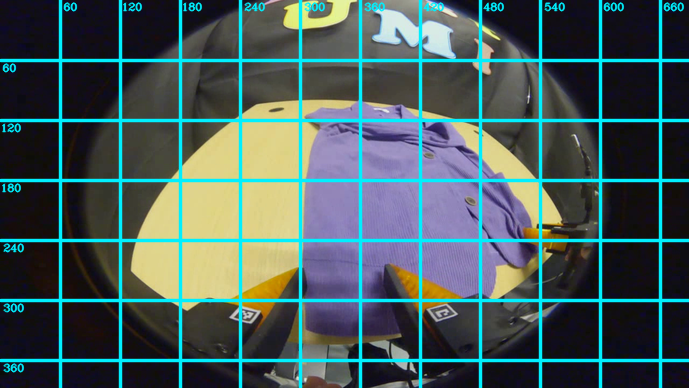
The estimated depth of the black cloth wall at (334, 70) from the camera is 55.9 cm.
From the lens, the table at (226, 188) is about 24.0 cm away.
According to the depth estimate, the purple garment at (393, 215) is 22.0 cm from the camera.
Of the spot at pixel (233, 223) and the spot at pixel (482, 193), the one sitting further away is the spot at pixel (482, 193).
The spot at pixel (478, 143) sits 49.5 cm from the camera.
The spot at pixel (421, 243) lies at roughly 18.9 cm from the camera.
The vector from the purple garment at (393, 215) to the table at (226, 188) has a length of 26.7 cm.
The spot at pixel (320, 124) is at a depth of 39.6 cm.
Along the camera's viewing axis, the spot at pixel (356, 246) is 18.6 cm out.
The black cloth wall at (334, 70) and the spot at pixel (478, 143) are 69.8 cm apart.
